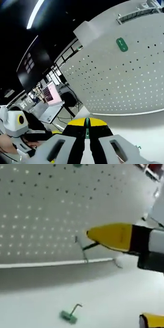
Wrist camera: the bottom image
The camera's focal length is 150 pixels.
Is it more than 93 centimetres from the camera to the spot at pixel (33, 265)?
No
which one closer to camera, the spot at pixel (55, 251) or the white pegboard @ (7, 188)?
Looks like the white pegboard @ (7, 188).
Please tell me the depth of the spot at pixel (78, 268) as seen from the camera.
It's 50.5 centimetres away.
